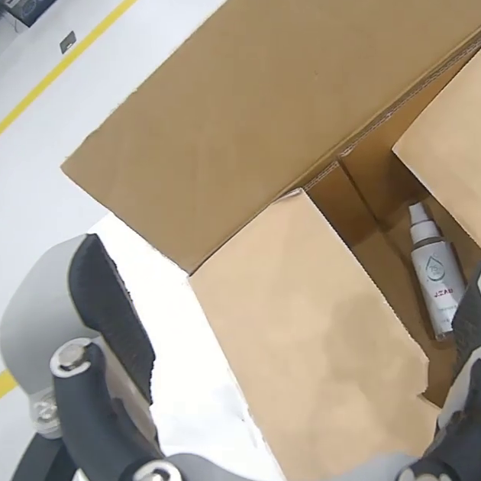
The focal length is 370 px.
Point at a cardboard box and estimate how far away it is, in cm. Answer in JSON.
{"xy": [370, 42], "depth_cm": 25.8}
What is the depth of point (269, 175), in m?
0.283
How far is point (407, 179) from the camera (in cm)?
35.6
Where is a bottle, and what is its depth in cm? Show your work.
Pixel: (434, 260)
Edge pixels: (416, 275), (457, 263)
Apparent span = sqrt((457 - 416)^2 + (275 - 263)^2) = 43 px
Actual span ≈ 4.0 cm
Depth = focal length * actual span / apparent span = 370 * 4.0 / 43 = 34.4 cm
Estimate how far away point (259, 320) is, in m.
0.271
